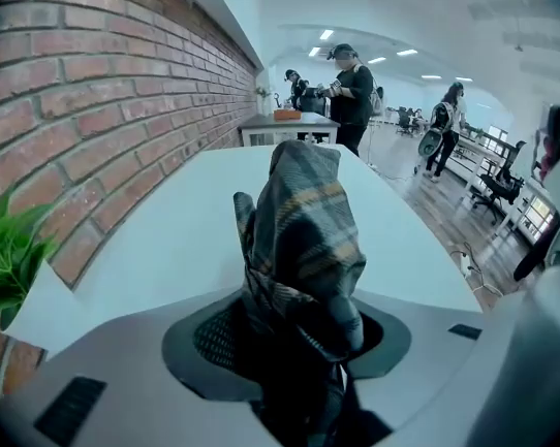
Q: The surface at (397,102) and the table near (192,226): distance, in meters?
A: ~6.277 metres
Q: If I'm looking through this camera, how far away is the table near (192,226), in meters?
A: About 0.270 metres.
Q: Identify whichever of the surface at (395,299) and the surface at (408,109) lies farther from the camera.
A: The surface at (408,109), it's more distant.
